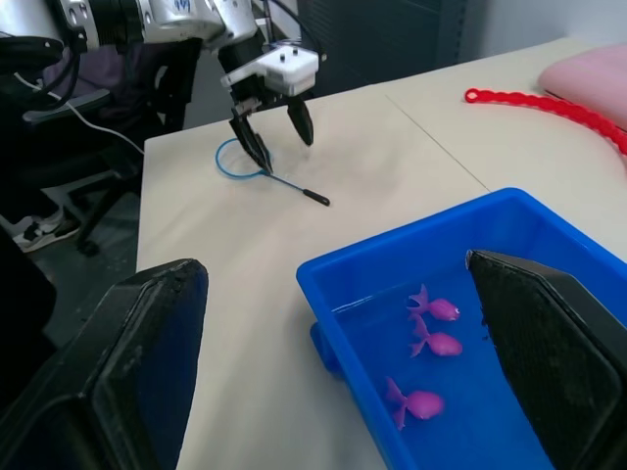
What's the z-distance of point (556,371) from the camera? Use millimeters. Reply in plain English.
About 66 mm from the camera.
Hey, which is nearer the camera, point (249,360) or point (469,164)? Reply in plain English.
Pretty sure it's point (249,360).
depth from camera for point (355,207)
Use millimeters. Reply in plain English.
The depth is 436 mm.
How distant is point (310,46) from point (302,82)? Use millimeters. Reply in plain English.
Just about 48 mm.
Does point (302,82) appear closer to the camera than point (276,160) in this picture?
Yes.
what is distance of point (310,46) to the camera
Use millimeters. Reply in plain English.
Approximately 382 mm.
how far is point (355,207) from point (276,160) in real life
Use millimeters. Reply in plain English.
I get 143 mm.
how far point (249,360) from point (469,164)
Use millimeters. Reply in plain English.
351 mm or so.
